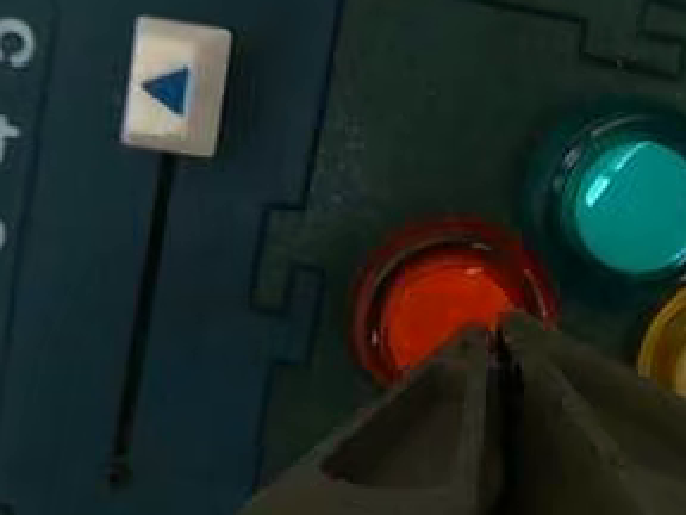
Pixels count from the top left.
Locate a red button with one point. (434, 292)
